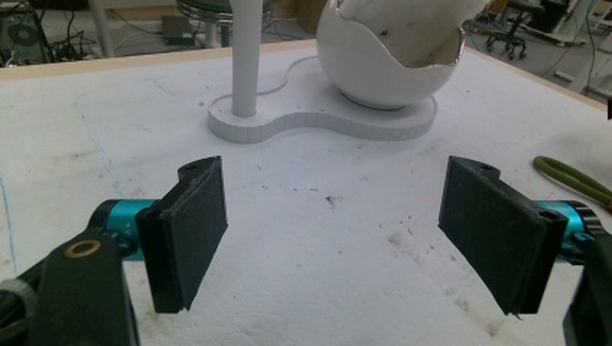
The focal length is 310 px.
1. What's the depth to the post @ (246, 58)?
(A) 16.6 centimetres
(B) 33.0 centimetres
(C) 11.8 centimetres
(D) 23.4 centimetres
D
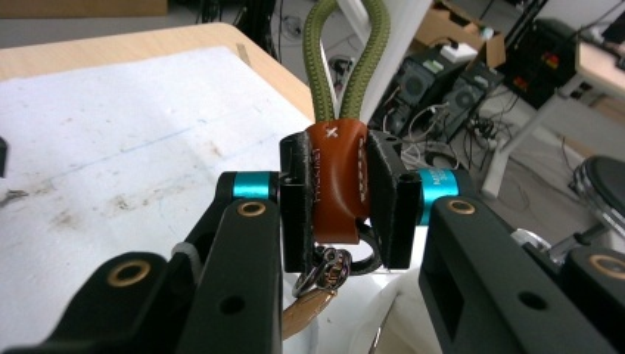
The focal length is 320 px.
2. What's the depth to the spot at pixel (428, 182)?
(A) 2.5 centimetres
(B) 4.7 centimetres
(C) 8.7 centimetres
C
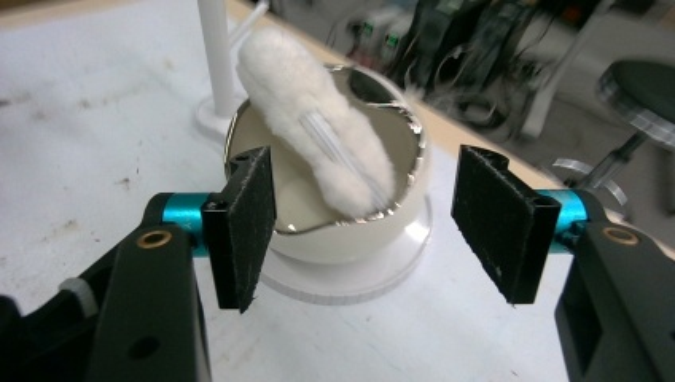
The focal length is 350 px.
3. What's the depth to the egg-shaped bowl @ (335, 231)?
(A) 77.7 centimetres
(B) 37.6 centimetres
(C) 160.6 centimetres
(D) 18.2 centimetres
D
